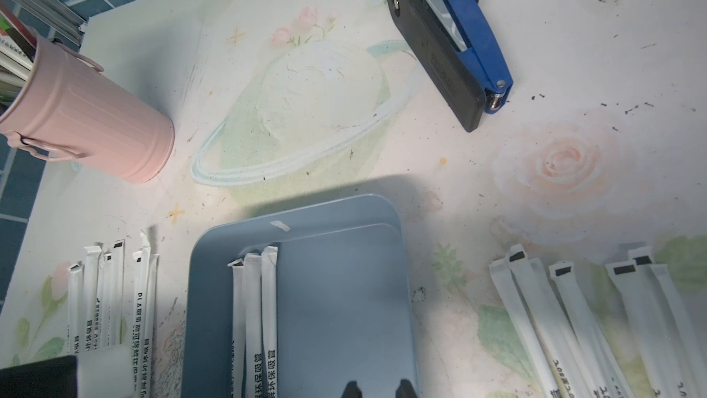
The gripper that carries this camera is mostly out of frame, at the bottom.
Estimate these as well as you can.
(1) Where does the stapler @ (x=442, y=25) sit laterally compared with the fingertips (m)? No need to be exact.
Solution: 0.06 to the right
(2) Robot, how far forward along the approach axis is the stapler @ (x=442, y=25) from your fingertips (m)? No need to be exact. Digits only.
Solution: 0.21
(3) Up or down, going by the wrist camera, to point the end effector at the stapler @ (x=442, y=25)?
Solution: up
